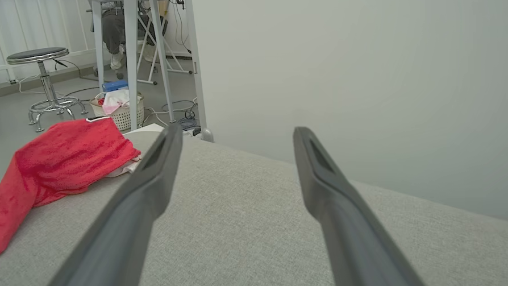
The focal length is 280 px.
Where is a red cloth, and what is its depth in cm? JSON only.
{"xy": [83, 148], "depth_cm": 39.7}
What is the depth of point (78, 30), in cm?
297.1
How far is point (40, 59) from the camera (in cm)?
154.5
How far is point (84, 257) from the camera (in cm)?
5.9
